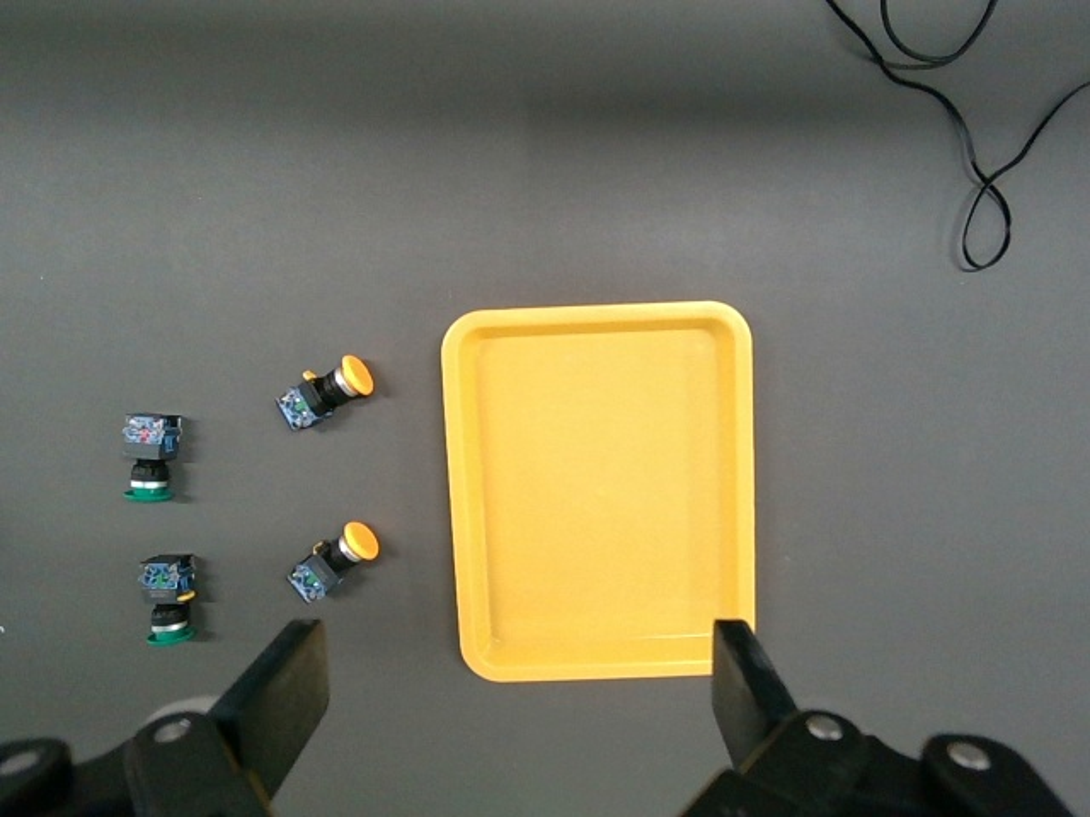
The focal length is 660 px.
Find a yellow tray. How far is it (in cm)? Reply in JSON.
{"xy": [600, 421], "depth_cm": 59.6}
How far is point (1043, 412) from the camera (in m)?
0.587
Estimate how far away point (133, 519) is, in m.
0.619
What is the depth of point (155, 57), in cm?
57.3
